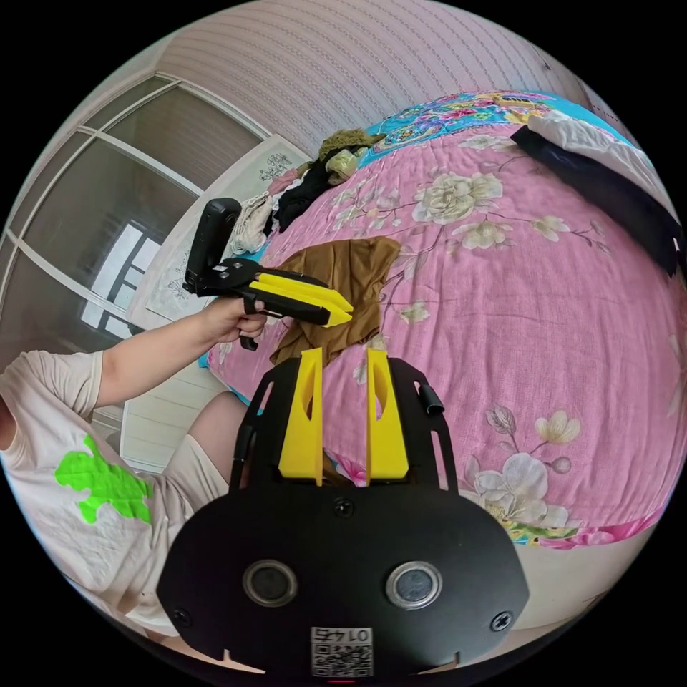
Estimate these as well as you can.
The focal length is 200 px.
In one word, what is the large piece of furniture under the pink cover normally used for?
Sleeping
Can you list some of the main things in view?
Bed, clothes, two grippers, a person, glass-paned panels
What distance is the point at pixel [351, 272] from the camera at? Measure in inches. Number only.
14.6
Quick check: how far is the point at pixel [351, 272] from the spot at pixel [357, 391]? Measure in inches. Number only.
9.1
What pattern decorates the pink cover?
Flowers on branches
